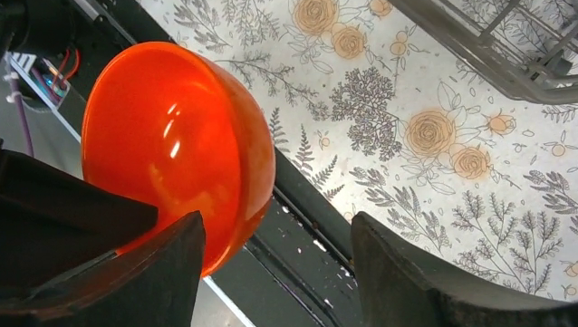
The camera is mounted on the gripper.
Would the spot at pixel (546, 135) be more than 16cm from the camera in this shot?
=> Yes.
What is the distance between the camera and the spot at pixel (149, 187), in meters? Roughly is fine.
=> Approx. 0.22m.
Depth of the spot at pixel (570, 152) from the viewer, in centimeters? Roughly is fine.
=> Approx. 31cm.
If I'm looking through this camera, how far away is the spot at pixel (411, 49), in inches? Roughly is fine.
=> Approx. 13in.
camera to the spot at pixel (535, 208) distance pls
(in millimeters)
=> Approx. 325mm.
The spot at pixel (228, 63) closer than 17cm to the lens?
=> No.
